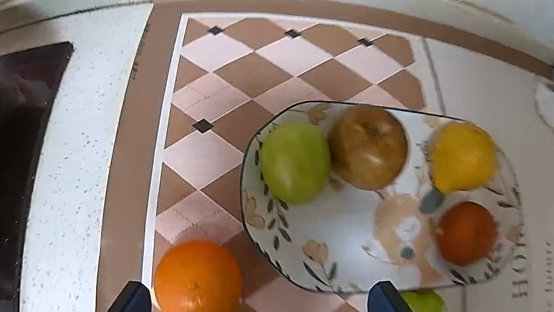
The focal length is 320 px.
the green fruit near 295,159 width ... 1.9 inches
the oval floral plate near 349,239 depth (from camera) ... 10.3 inches
